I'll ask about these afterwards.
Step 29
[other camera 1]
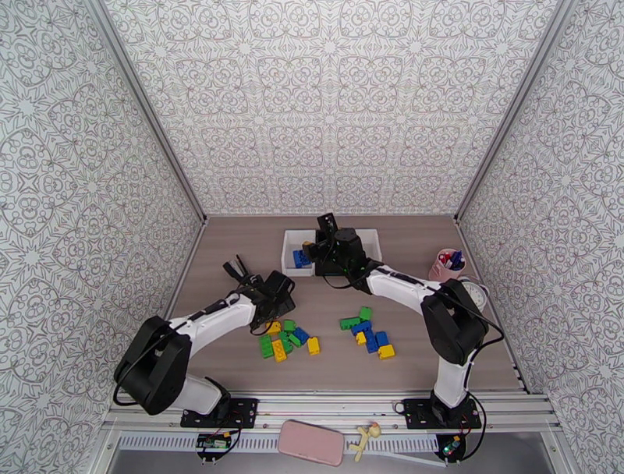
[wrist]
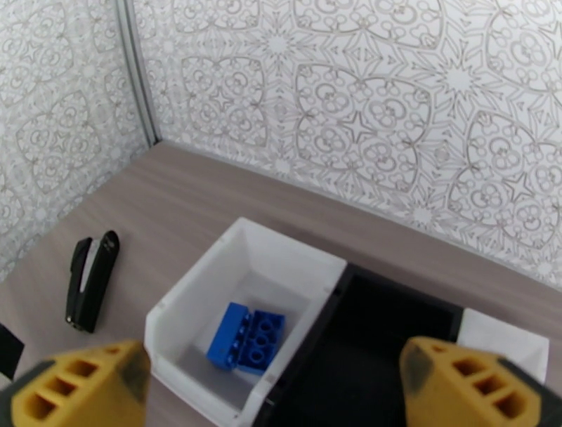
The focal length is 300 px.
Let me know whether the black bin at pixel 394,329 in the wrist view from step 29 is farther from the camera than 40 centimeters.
No.
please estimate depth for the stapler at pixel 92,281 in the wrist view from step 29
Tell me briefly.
Maybe 31.2 centimeters.
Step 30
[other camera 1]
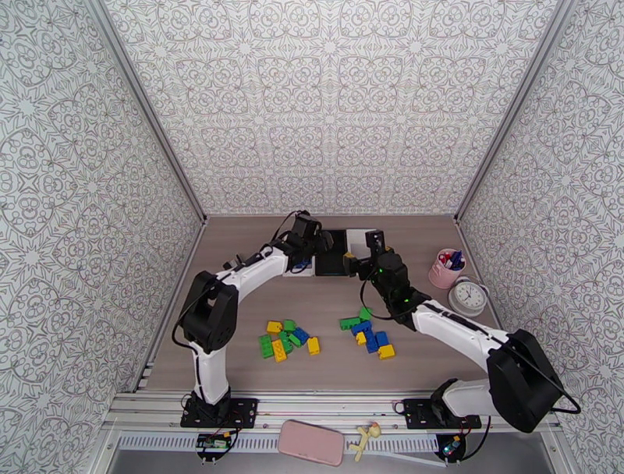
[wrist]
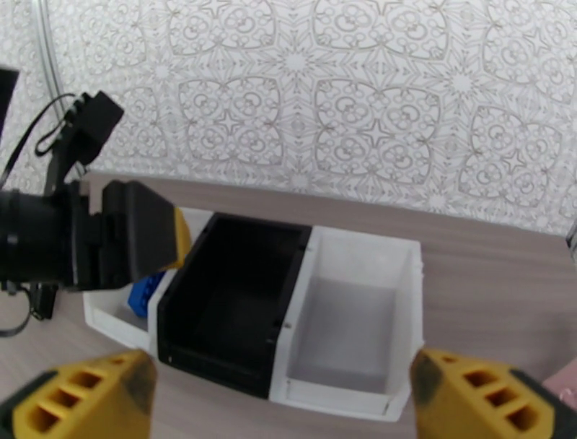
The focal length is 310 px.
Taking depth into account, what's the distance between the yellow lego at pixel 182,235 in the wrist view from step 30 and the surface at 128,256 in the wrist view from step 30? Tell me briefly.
roughly 5.0 centimeters
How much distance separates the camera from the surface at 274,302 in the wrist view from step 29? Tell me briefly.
Around 31.7 centimeters.
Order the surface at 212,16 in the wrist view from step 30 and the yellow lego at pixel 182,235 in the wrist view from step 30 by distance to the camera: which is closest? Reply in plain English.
The yellow lego at pixel 182,235 in the wrist view from step 30, by the look of it.
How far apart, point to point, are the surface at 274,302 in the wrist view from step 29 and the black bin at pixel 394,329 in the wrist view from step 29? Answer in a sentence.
It's about 13.5 centimeters.
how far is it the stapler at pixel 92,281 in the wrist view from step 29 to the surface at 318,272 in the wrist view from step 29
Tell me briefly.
Roughly 28.1 centimeters.
